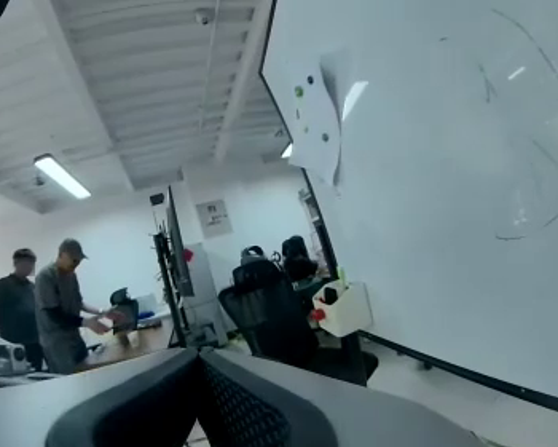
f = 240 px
1. How far away from the viewer does the point at 198,262 sit?
a. 6 feet
b. 11 feet
b. 11 feet
2. distance from camera to the point at 136,130?
a. 8 feet
b. 4 feet
a. 8 feet
3. Give the range difference of the point at 190,187 relative to the point at 109,80.
a. 4 feet
b. 8 feet
b. 8 feet
4. What depth would a depth sensor at the camera report for the point at 345,181?
a. 3 feet
b. 2 feet
b. 2 feet
5. In this picture, how far from the camera is the point at 201,200?
a. 13 feet
b. 28 feet
c. 6 feet
d. 62 feet
a. 13 feet
6. distance from camera to the point at 282,201?
a. 24 feet
b. 9 feet
c. 15 feet
c. 15 feet
7. If you measured straight from the point at 201,200 to the point at 282,201 with a ruler, what would you get?
a. 1 foot
b. 5 feet
c. 2 feet
d. 3 feet
b. 5 feet
